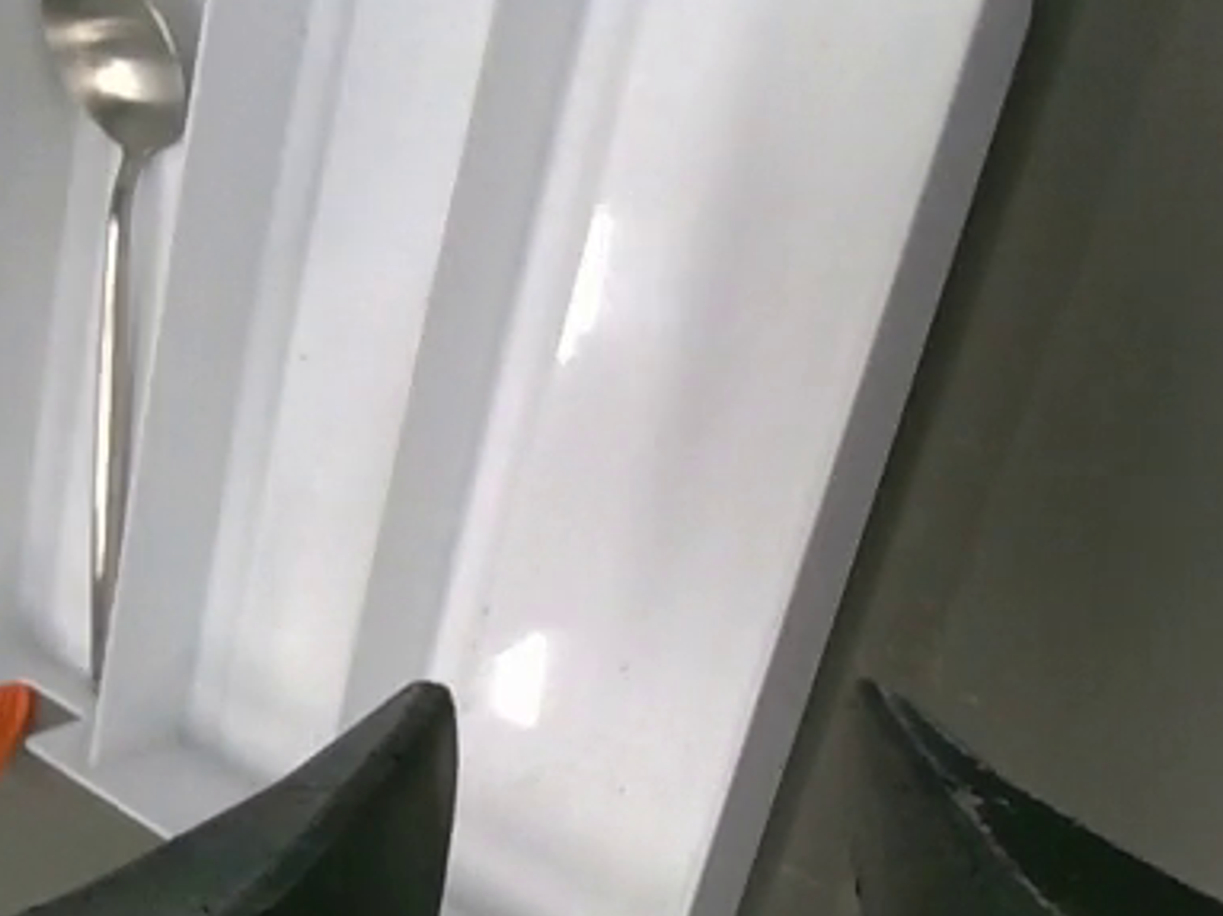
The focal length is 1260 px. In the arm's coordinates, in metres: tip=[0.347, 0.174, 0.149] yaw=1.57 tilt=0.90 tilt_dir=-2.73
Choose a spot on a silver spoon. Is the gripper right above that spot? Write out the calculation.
Silver spoon: at (110, 39)
Going straight down, the gripper lands at: (939, 592)
Gap right in the image ≈ -0.212 m
Gap up in the image ≈ 0.135 m
Image right, in the arm's axes = (cos(yaw), sin(yaw)) = (cos(1.57), sin(1.57)) = (0.001, 1.000)
Image up, in the arm's axes = (-sin(yaw), cos(yaw)) = (-1.000, 0.001)
Move = gap right × image right + gap up × image up = -0.212 × (0.001, 1.000) + 0.135 × (-1.000, 0.001) = (-0.135, -0.212) m
New position = tip + move = (0.347, 0.174) + (-0.135, -0.212) = (0.212, -0.038) m
Length of the move = √((-0.135)² + (-0.212)²) = 0.251 m
Lined up (within 0.02 m)? 0.251 ≥ 0.02, so no
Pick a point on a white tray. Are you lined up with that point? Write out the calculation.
White tray: at (557, 215)
Going straight down, the gripper lands at: (939, 592)
Gap right in the image ≈ -0.093 m
Gap up in the image ≈ 0.086 m
Image right, in the arm's axes = (cos(yaw), sin(yaw)) = (cos(1.57), sin(1.57)) = (0.001, 1.000)
Image up, in the arm's axes = (-sin(yaw), cos(yaw)) = (-1.000, 0.001)
Move = gap right × image right + gap up × image up = -0.093 × (0.001, 1.000) + 0.086 × (-1.000, 0.001) = (-0.086, -0.093) m
New position = tip + move = (0.347, 0.174) + (-0.086, -0.093) = (0.261, 0.081) m
Length of the move = √((-0.086)² + (-0.093)²) = 0.127 m
Lined up (within 0.02 m)? 0.127 ≥ 0.02, so no
